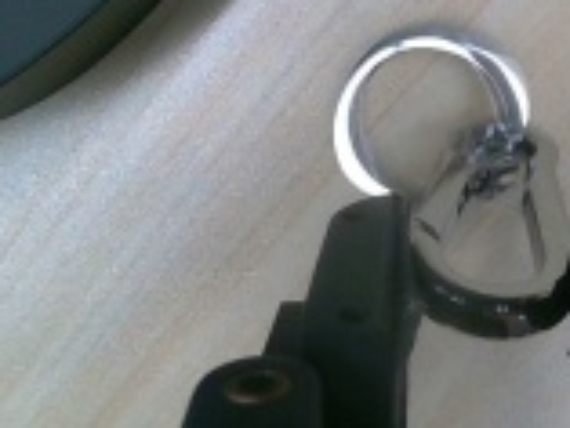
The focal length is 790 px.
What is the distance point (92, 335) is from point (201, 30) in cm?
5.5

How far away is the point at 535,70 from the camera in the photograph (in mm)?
131

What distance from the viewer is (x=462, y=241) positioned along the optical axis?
0.346 feet

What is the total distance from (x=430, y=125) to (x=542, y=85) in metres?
0.021

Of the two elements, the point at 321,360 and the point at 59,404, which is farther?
the point at 59,404

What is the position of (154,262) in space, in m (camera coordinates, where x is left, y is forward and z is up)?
(0.021, 0.139, -0.008)

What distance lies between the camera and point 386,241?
0.093 metres

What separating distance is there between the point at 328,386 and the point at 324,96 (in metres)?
0.068

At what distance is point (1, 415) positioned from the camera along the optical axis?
0.476 feet

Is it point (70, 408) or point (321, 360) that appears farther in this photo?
point (70, 408)

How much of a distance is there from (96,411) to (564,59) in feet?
0.334

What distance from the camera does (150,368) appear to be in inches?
5.62

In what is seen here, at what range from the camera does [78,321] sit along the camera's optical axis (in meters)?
0.141

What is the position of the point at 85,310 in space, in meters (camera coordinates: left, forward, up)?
(0.033, 0.141, -0.016)

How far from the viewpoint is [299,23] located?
131 millimetres

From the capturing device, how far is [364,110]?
0.437 ft

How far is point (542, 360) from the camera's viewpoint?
0.140 metres

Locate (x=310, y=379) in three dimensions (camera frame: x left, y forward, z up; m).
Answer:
(-0.003, 0.073, -0.015)

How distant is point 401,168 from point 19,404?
7.7 cm
